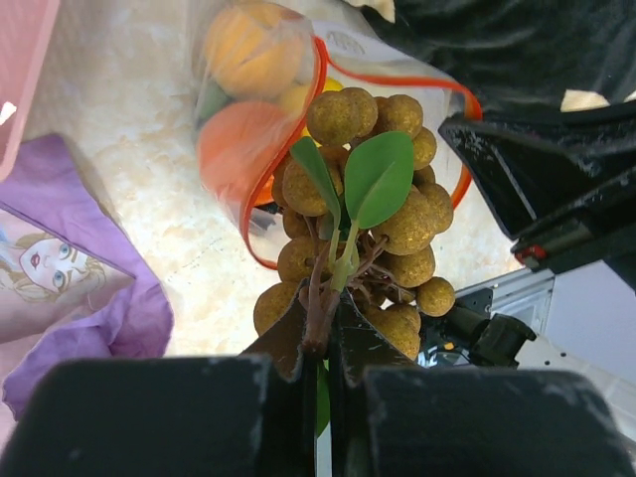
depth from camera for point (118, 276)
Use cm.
approx. 36.6 cm
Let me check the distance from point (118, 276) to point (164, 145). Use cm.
approx. 13.1 cm
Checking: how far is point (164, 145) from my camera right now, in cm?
approx. 36.1 cm
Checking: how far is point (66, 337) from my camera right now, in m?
approx. 0.316 m
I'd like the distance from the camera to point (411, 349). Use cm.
approx. 15.9 cm
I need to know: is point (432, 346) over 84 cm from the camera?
nope
